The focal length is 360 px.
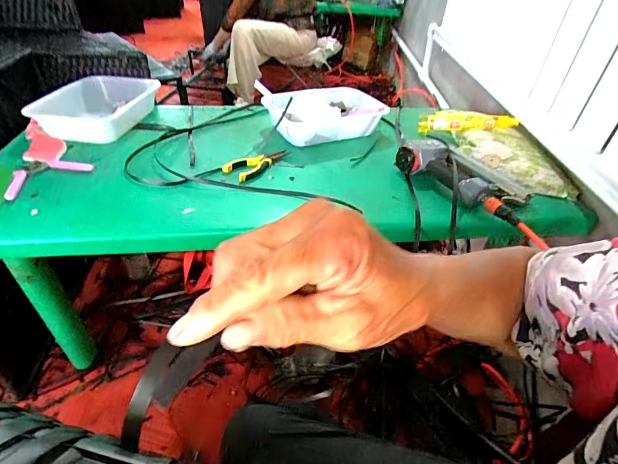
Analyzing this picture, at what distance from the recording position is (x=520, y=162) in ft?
2.546

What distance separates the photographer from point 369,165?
0.799m

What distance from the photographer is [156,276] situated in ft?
3.841

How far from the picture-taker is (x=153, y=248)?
610 mm

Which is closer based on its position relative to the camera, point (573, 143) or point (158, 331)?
point (573, 143)

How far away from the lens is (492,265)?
292mm

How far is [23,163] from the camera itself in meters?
0.743

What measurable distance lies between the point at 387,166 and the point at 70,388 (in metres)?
0.922

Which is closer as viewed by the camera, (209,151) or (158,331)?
(209,151)

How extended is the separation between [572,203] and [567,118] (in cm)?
18.5

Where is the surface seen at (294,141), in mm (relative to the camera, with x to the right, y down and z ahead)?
(-35, -223, 883)

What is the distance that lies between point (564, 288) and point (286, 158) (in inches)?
24.20

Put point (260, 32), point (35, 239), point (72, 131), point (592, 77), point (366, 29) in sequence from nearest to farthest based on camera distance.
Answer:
point (35, 239) < point (592, 77) < point (72, 131) < point (260, 32) < point (366, 29)

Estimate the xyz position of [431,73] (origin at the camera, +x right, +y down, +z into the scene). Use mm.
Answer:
(534, -691, 1577)

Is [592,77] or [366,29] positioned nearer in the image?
[592,77]

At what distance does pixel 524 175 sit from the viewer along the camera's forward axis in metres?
0.746

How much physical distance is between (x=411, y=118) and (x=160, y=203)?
679 millimetres

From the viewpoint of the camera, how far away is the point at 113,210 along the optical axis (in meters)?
0.627

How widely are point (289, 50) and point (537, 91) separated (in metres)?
1.316

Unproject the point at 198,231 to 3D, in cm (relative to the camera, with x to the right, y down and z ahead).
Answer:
(-18.8, 0.0, 61.1)

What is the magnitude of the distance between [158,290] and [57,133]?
0.562 m

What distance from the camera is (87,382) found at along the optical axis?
0.897 meters

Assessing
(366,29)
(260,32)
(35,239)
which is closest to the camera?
(35,239)
